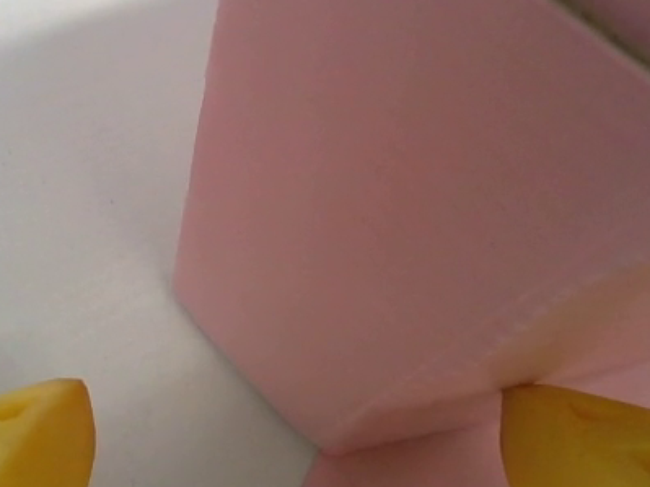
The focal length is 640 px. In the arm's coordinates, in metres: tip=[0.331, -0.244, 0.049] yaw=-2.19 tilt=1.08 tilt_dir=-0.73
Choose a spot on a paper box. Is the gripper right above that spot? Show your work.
Paper box: pixel (509, 0)
Spot straight below the gripper: (276, 453)
Gap right in the picture ≈ 0.003 m
Gap up in the picture ≈ 0.015 m
Picture right, in the arm's axes = (cos(yaw), sin(yaw)) = (cos(-2.19), sin(-2.19)) = (-0.580, -0.814)
Picture up, in the arm's axes = (-sin(yaw), cos(yaw)) = (0.814, -0.580)
Move = gap right · picture right + gap up · picture up = 0.003 · (-0.580, -0.814) + 0.015 · (0.814, -0.580) = (0.010, -0.011) m
Goal = tip + move = (0.331, -0.244) + (0.010, -0.011) = (0.341, -0.255) m
Distance to move = √(0.010² + (-0.011)²) = 0.015 m
Lined up (within 0.02 m)? 0.015 < 0.02, so yes
